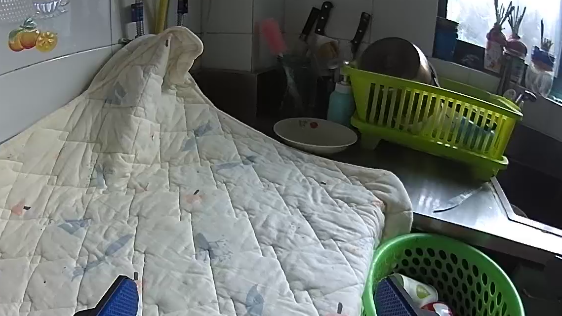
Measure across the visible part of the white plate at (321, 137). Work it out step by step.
True span ≈ 17.3 cm
Edge pixels: (276, 123), (350, 145)
Span in the image = sqrt((350 - 276)^2 + (145 - 123)^2) = 77 px
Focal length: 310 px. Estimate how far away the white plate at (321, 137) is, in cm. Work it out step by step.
Depth = focal length * true span / span in the image = 310 * 17.3 / 77 = 69.6 cm
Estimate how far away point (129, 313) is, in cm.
10.5
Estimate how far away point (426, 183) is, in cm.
53.5
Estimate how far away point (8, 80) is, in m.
0.338
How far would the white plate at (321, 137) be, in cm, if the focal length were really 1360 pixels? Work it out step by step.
Depth = focal length * true span / span in the image = 1360 * 17.3 / 77 = 305.6 cm
